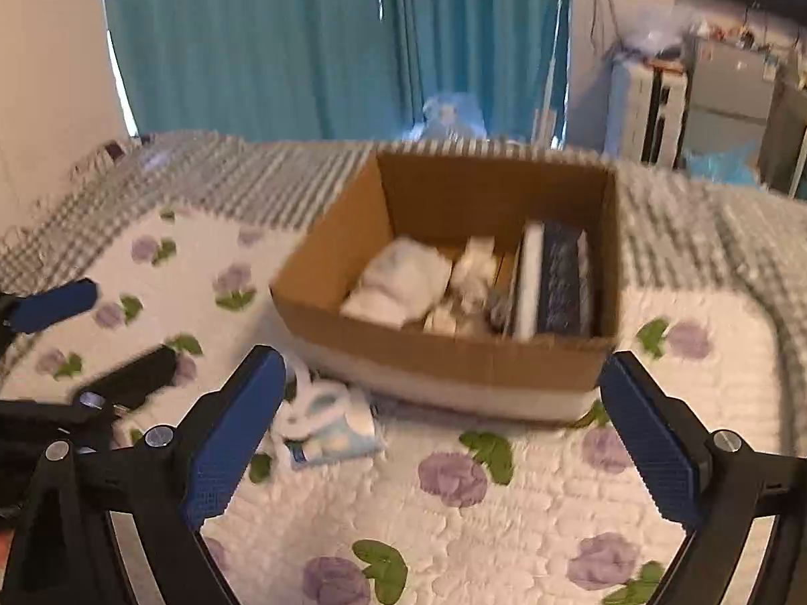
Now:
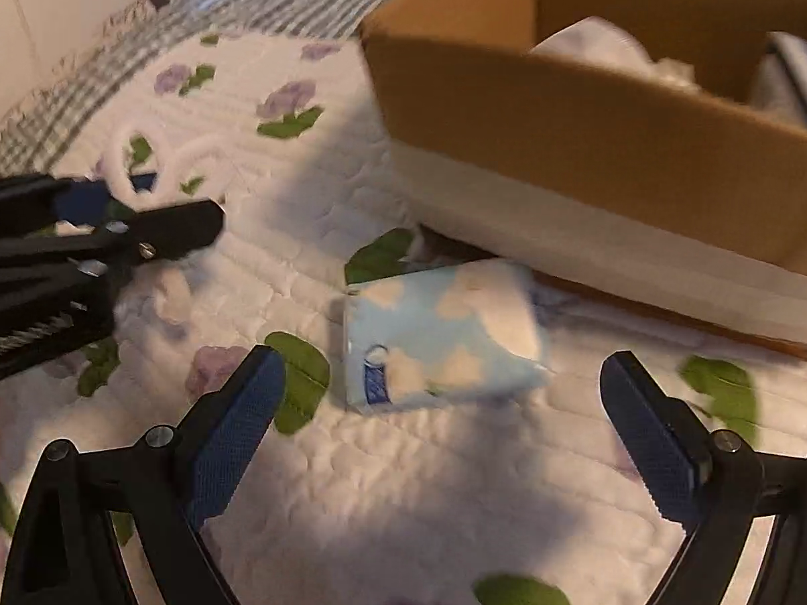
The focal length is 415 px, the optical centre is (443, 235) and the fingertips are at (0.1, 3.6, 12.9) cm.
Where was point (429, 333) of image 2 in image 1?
[322, 426]
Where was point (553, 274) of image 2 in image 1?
[384, 393]
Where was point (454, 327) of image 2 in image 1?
[333, 423]
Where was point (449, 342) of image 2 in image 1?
[331, 430]
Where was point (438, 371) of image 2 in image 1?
[328, 445]
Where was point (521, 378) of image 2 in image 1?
[368, 446]
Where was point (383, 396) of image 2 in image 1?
[302, 457]
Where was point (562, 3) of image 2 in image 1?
[403, 209]
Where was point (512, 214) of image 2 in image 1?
[355, 368]
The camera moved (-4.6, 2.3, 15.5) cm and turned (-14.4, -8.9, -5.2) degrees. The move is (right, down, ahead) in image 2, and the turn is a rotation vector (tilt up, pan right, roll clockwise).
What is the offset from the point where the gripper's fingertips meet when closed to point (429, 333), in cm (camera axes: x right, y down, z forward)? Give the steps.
In image 1: (322, 426)
Lens distortion: too large to triangulate
Depth by eye ~ 14.3 cm
Right of the camera = (x - centre x) * depth / focal length = (429 - 443) * 14.3 / 415 = -0.5 cm
Down from the camera = (y - centre y) * depth / focal length = (333 - 235) * 14.3 / 415 = 3.4 cm
From the fingertips = (right, down, depth) - fingertips = (-0.5, 3.4, 14.3) - (0.1, 3.6, 12.9) = (-0.6, -0.2, 1.4) cm
Between the fingers? maybe
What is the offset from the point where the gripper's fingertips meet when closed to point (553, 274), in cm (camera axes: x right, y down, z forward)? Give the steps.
In image 1: (384, 393)
Lens distortion: too large to triangulate
Depth by eye ~ 15.3 cm
Right of the camera ~ 4.2 cm
Down from the camera ~ 1.5 cm
From the fingertips = (right, down, depth) - fingertips = (4.2, 1.5, 15.3) - (0.1, 3.6, 12.9) = (4.1, -2.1, 2.4) cm
Between the fingers? no
